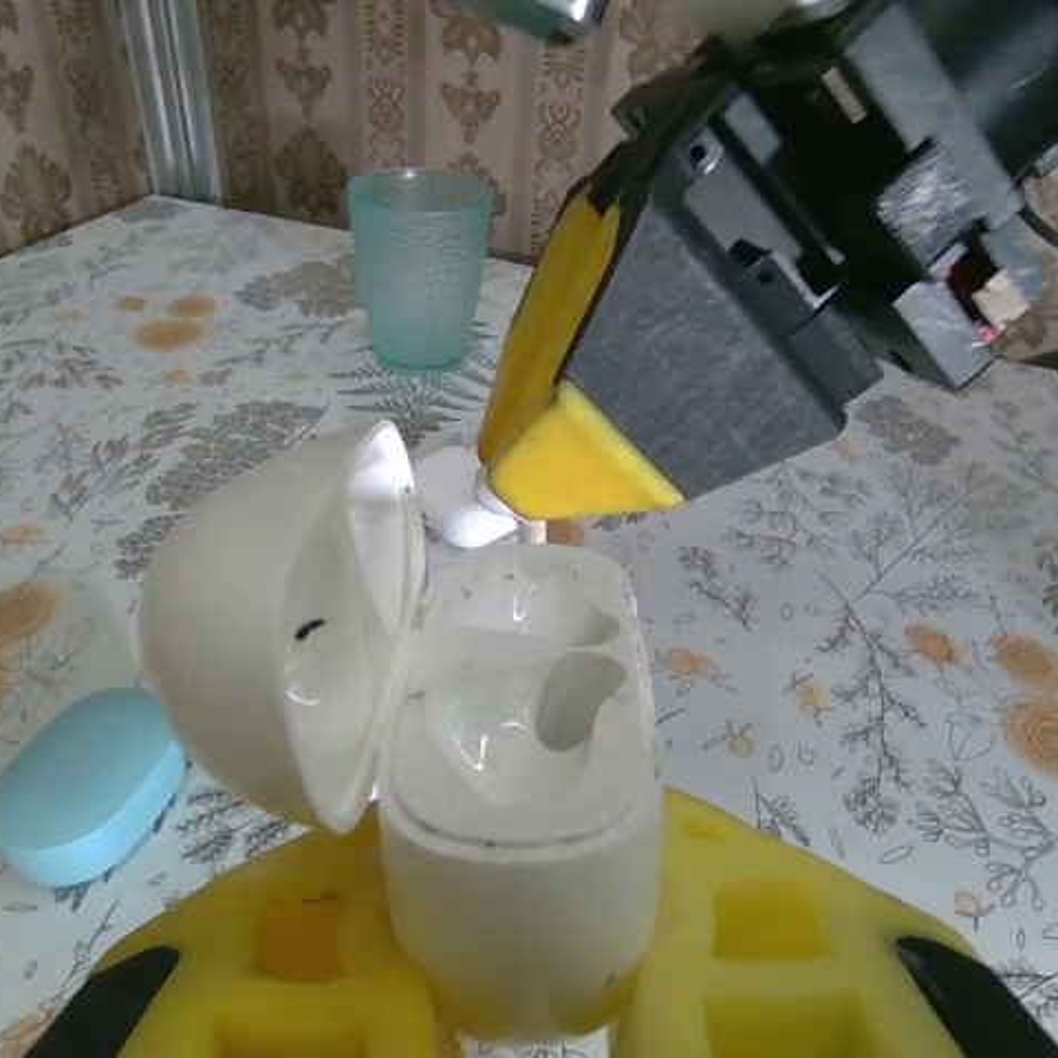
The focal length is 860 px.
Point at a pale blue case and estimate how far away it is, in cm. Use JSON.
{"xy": [84, 781], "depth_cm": 24.1}
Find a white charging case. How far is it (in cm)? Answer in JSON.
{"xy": [519, 821], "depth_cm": 5.5}
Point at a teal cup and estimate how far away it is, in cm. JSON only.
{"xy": [419, 265], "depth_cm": 44.8}
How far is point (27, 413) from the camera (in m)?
0.436
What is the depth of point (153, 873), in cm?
24.8
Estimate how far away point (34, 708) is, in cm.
29.2
